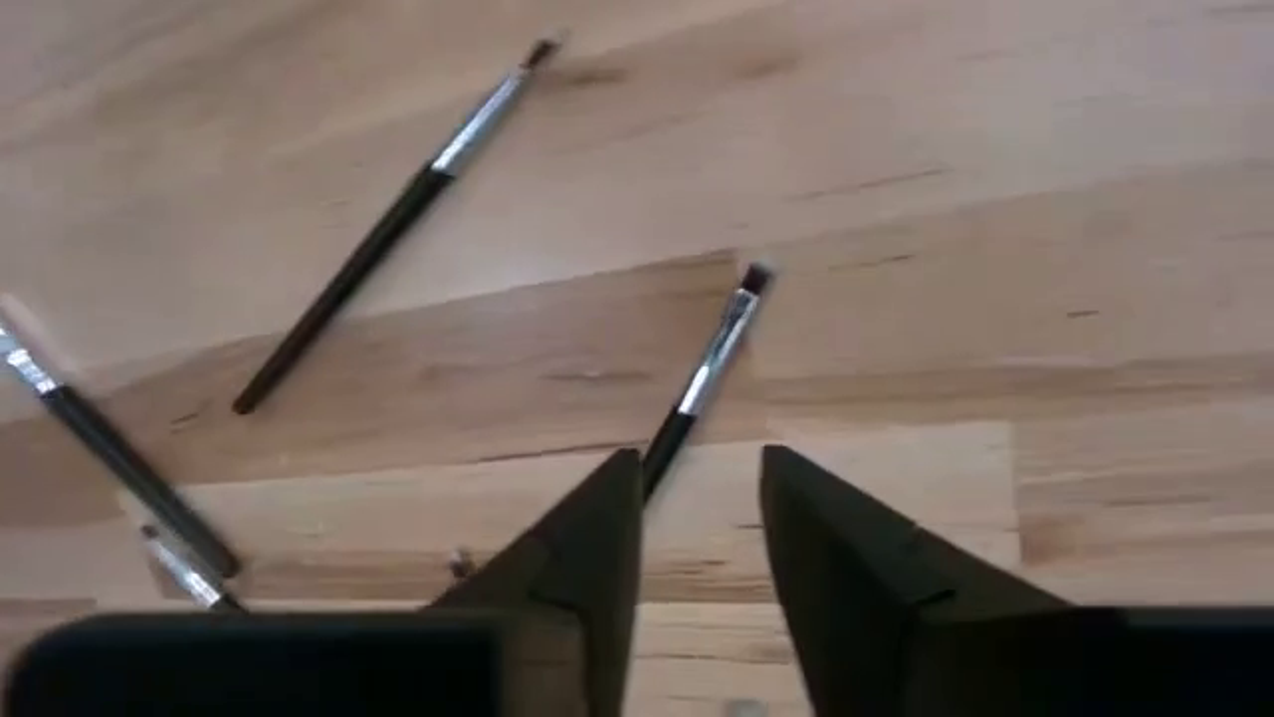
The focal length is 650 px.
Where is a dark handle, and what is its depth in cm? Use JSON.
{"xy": [72, 409], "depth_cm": 21.7}
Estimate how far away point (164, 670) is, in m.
0.035
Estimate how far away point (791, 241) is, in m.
0.136
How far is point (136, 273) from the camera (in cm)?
19.5
